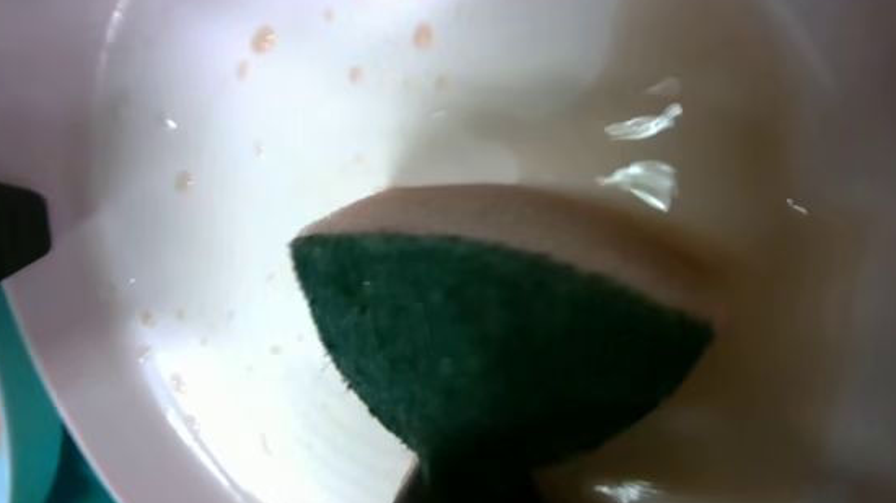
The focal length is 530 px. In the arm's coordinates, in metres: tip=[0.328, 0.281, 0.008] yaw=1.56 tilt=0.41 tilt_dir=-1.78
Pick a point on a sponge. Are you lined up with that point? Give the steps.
Sponge: pixel (512, 313)
Spot straight below the gripper: (480, 455)
Offset right in the picture ≈ 0.011 m
Offset up in the picture ≈ 0.037 m
Picture right, in the arm's axes = (cos(yaw), sin(yaw)) = (cos(1.56), sin(1.56)) = (0.011, 1.000)
Picture up, in the arm's axes = (-sin(yaw), cos(yaw)) = (-1.000, 0.011)
Move = offset right × picture right + offset up × picture up = 0.011 × (0.011, 1.000) + 0.037 × (-1.000, 0.011) = (-0.037, 0.011) m
Goal = tip + move = (0.328, 0.281) + (-0.037, 0.011) = (0.291, 0.292) m
Length of the move = √((-0.037)² + 0.011²) = 0.039 m
Lined up (within 0.02 m)? 0.039 ≥ 0.02, so no
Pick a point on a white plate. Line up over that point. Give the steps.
White plate: pixel (201, 114)
Spot straight below the gripper: (480, 455)
Offset right in the picture ≈ -0.062 m
Offset up in the picture ≈ 0.060 m
Picture right, in the arm's axes = (cos(yaw), sin(yaw)) = (cos(1.56), sin(1.56)) = (0.011, 1.000)
Picture up, in the arm's axes = (-sin(yaw), cos(yaw)) = (-1.000, 0.011)
Move = offset right × picture right + offset up × picture up = -0.062 × (0.011, 1.000) + 0.060 × (-1.000, 0.011) = (-0.061, -0.061) m
Goal = tip + move = (0.328, 0.281) + (-0.061, -0.061) = (0.267, 0.220) m
Length of the move = √((-0.061)² + (-0.061)²) = 0.086 m
Lined up before moving (within 0.02 m)? 0.086 ≥ 0.02, so no
